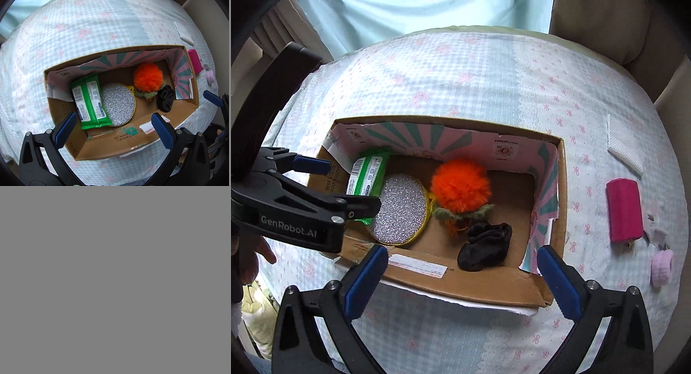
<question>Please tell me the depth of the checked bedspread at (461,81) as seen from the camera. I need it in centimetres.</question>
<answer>The checked bedspread at (461,81) is at a depth of 31.5cm.</answer>
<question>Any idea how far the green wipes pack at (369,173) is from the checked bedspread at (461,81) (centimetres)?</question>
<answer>The segment joining the green wipes pack at (369,173) and the checked bedspread at (461,81) has a length of 26.2cm.</answer>
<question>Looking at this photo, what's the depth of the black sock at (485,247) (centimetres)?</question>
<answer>The camera is separated from the black sock at (485,247) by 18.6cm.</answer>
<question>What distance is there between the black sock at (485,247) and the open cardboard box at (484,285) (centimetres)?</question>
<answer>The 3D distance between the black sock at (485,247) and the open cardboard box at (484,285) comes to 4.5cm.</answer>
